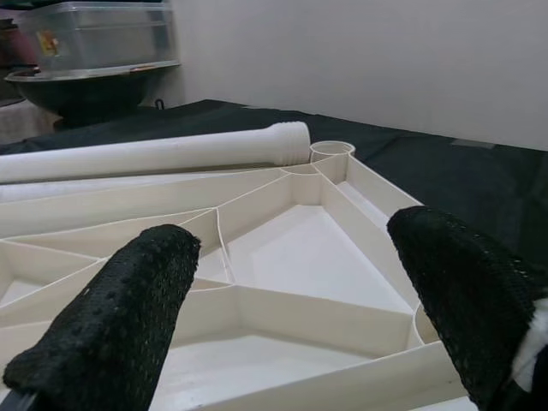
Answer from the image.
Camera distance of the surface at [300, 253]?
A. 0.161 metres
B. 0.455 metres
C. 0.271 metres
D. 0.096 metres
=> C
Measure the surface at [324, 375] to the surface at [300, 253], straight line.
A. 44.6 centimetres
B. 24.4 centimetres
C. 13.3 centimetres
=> C
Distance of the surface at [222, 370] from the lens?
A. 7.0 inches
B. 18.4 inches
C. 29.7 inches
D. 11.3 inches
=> A
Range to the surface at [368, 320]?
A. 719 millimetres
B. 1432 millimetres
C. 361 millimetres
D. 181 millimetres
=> D
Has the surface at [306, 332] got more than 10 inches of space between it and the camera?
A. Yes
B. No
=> B
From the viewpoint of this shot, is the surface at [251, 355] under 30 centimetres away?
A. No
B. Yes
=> B
